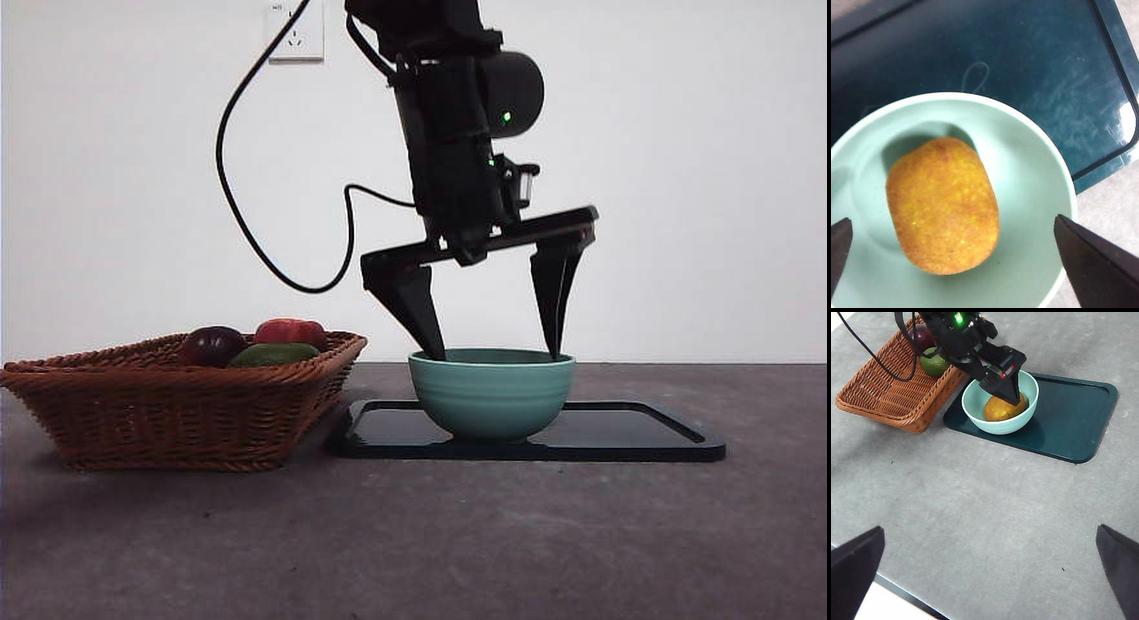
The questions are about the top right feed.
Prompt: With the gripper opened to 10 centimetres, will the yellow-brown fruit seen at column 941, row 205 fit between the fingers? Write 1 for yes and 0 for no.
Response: 1

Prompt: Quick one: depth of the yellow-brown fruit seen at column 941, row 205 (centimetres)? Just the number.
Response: 14.1

